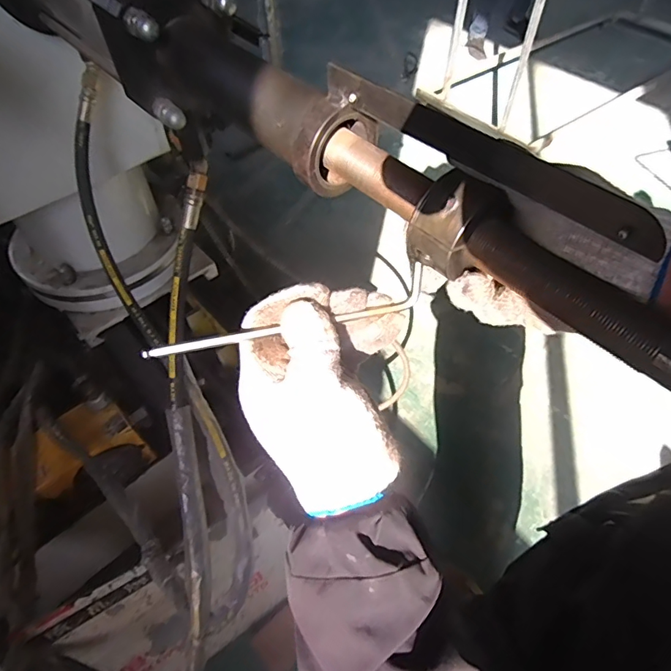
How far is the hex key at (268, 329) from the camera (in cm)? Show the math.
Edge pixels: (144, 359), (420, 264)
Real size ≈ 18.8 cm
Size in the image = √((420 - 144)² + (359 - 264)²) = 292 px
Focal length ≈ 470 px
Depth = focal length × real size / size in the image = 470 × 18.8 / 292 = 30.3 cm
